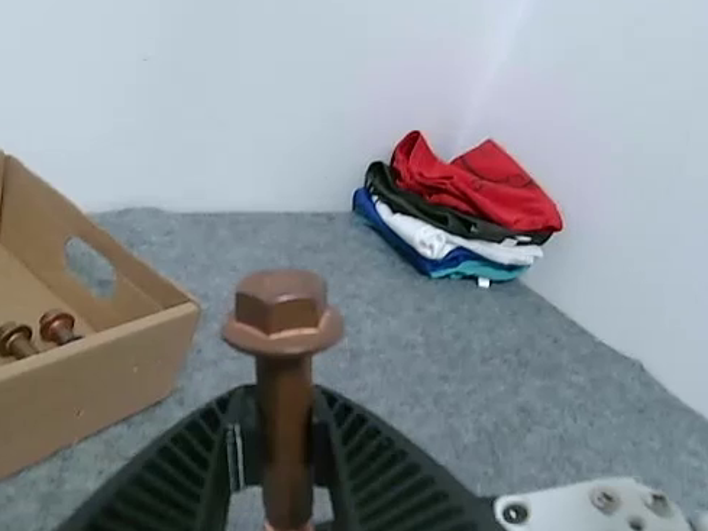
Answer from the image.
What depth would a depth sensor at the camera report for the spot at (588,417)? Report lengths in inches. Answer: 21.7 inches.
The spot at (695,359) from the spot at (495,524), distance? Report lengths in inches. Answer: 25.1 inches.
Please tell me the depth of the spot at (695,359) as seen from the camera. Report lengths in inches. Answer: 25.3 inches.
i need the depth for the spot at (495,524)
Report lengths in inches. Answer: 3.5 inches.
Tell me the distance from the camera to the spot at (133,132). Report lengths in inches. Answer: 20.4 inches.
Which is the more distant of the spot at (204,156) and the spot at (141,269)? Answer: The spot at (204,156).
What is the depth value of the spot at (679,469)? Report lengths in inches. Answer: 21.0 inches.
